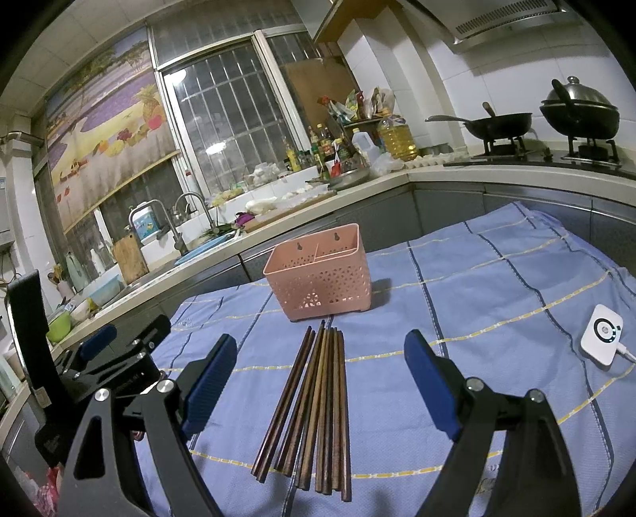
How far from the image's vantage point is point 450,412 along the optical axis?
0.066 meters

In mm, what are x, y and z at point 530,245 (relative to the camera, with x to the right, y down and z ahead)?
(406, -50, 341)

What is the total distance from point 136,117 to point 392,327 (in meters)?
1.734

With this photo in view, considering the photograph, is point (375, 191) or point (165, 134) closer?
point (375, 191)

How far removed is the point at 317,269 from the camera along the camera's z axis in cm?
37.3

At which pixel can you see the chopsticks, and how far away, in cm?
[318,406], 25.8 cm

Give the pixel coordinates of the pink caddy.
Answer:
(320, 278)

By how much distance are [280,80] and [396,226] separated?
1.174 m

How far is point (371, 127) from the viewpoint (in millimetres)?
1185

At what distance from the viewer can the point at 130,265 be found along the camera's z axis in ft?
3.699

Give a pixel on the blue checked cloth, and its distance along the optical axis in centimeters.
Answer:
(497,286), 30.4 centimeters

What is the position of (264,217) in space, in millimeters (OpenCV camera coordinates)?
(-232, -229, 993)

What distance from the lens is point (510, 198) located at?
51.4 centimetres

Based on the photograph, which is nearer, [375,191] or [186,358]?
[186,358]

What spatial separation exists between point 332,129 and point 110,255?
1582 mm

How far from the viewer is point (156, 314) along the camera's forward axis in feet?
2.598

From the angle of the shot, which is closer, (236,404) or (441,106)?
(236,404)

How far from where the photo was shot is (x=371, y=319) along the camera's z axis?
0.366 meters

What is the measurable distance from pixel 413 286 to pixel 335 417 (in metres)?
0.258

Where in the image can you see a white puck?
[600, 338]

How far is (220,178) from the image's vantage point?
1.389 meters
